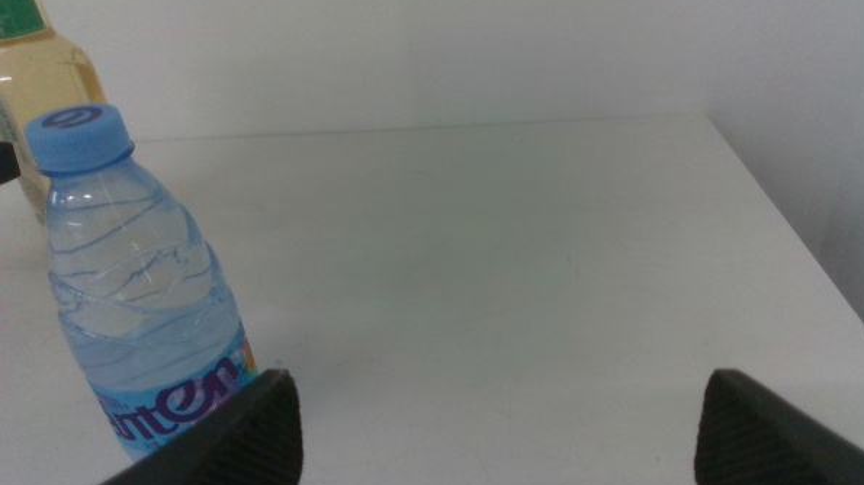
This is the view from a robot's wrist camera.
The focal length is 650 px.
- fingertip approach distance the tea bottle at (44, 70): 30.5 centimetres.
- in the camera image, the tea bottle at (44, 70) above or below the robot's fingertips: Above.
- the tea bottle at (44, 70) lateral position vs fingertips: Left: 26.1 centimetres.
